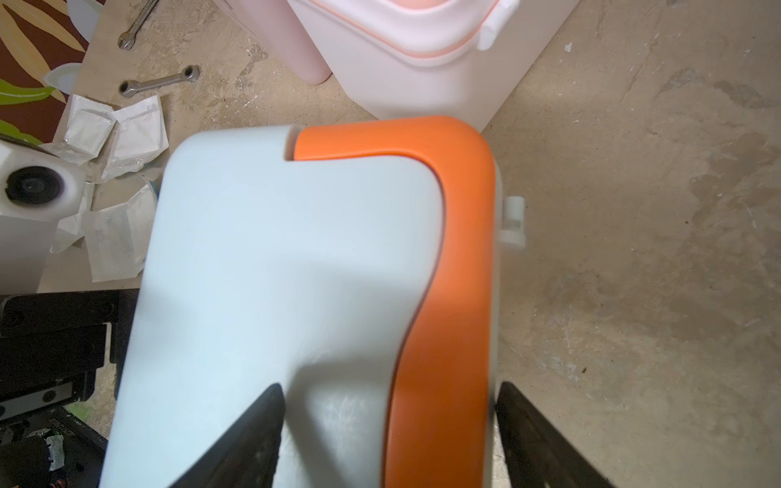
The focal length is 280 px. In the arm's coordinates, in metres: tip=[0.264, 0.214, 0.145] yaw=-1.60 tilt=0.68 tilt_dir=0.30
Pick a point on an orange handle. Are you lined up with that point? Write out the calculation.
Orange handle: pixel (448, 253)
Where the gripper would land if lowered vertically: (389, 399)
Error right in the image ≈ 0.022 m
Error up in the image ≈ 0.046 m
Image right, in the arm's axes = (cos(yaw), sin(yaw)) = (cos(-1.60), sin(-1.60)) = (-0.029, -1.000)
Image up, in the arm's axes = (-sin(yaw), cos(yaw)) = (1.000, -0.029)
Move = error right * image right + error up * image up = 0.022 * (-0.029, -1.000) + 0.046 * (1.000, -0.029) = (0.045, -0.023) m
Goal = tip + move = (0.264, 0.214) + (0.045, -0.023) = (0.309, 0.191) m
Length of the move = sqrt(0.045^2 + (-0.023)^2) = 0.051 m
Lined up (within 0.02 m)? 0.051 >= 0.02, so no
